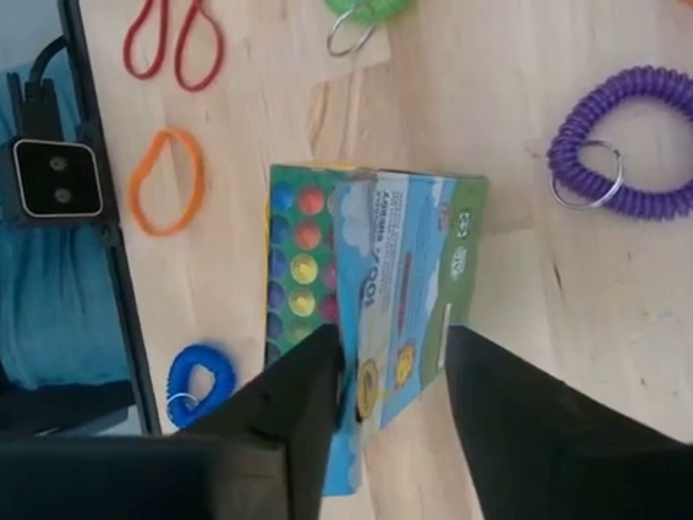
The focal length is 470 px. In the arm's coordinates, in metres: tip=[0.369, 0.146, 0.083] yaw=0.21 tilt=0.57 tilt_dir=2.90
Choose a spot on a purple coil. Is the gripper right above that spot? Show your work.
Purple coil: pixel (643, 81)
Where the gripper would land: (401, 343)
Error right in the picture ~ 0.046 m
Error up in the picture ~ 0.072 m
Picture right, in the arm's axes = (cos(yaw), sin(yaw)) = (cos(0.21), sin(0.21)) = (0.978, 0.208)
Picture up, in the arm's axes = (-sin(yaw), cos(yaw)) = (-0.208, 0.978)
Move = error right * picture right + error up * picture up = 0.046 * (0.978, 0.208) + 0.072 * (-0.208, 0.978) = (0.030, 0.080) m
New position = tip + move = (0.369, 0.146) + (0.030, 0.080) = (0.399, 0.226) m
Length of the move = sqrt(0.030**2 + 0.080**2) = 0.085 m
Lined up (within 0.02 m)? 0.085 >= 0.02, so no
